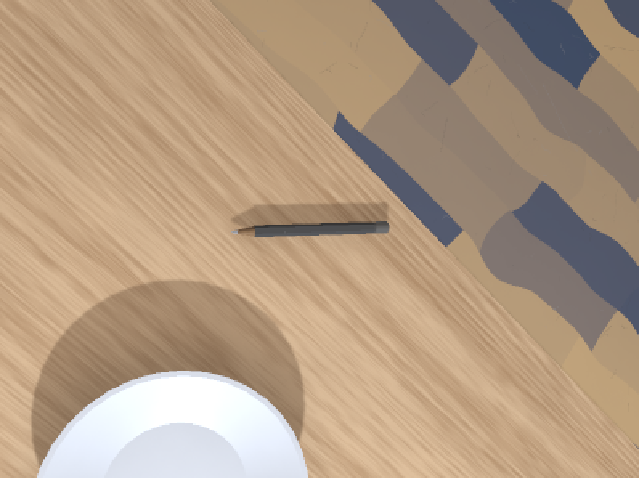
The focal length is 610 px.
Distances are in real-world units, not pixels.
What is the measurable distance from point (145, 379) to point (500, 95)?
0.296m

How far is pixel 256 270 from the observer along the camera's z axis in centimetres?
36.3

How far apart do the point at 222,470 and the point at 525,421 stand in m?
0.208

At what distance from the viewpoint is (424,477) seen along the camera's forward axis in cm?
38.2

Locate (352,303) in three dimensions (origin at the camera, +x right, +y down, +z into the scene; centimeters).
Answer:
(2.1, 4.1, 37.9)

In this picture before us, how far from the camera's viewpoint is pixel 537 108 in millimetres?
431

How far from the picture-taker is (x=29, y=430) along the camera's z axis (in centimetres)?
32.1

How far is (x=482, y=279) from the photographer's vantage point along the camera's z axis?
16.03 inches

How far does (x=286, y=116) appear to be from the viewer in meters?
0.378

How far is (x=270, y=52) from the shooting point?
379mm

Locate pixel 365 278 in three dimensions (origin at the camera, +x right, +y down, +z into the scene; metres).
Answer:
(0.029, 0.025, 0.383)

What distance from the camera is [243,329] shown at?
35.8cm
